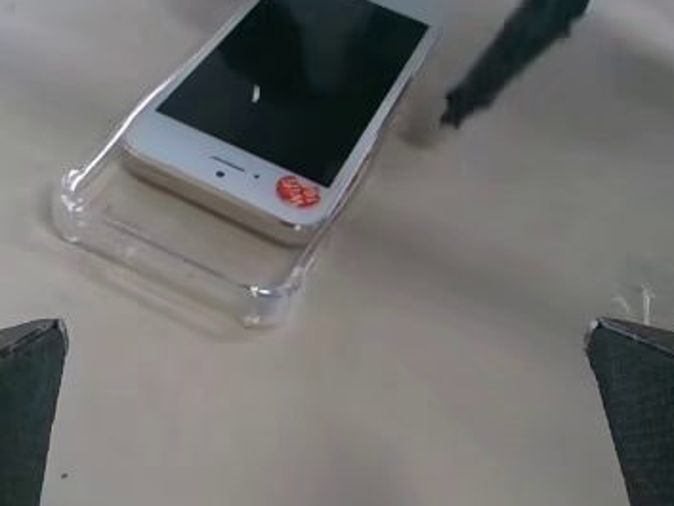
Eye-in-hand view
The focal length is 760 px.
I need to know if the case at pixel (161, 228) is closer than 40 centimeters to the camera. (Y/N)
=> Y
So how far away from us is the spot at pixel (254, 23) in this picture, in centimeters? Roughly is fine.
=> 23 centimeters
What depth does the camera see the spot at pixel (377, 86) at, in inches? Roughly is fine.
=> 9 inches
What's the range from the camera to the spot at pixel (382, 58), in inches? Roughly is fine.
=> 9 inches
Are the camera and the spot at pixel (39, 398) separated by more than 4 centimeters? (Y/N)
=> Y
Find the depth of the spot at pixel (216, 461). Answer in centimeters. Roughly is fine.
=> 14 centimeters
